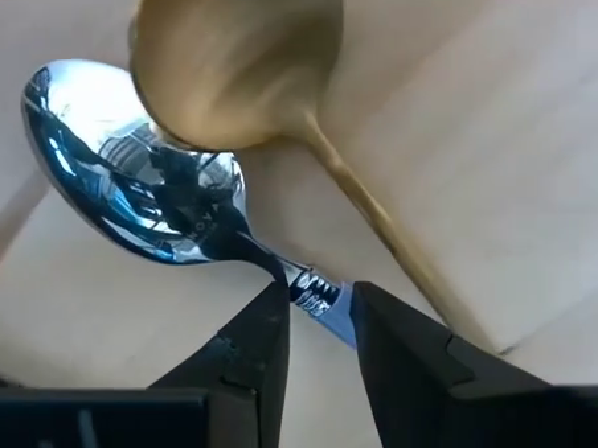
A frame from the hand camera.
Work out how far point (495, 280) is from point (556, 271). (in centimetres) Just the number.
1.8

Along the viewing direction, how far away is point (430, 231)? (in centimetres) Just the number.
11.2

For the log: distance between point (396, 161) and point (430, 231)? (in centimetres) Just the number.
2.3

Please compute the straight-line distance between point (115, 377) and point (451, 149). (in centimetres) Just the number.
11.9

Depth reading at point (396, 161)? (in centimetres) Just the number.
10.1

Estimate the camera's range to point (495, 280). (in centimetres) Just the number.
12.4

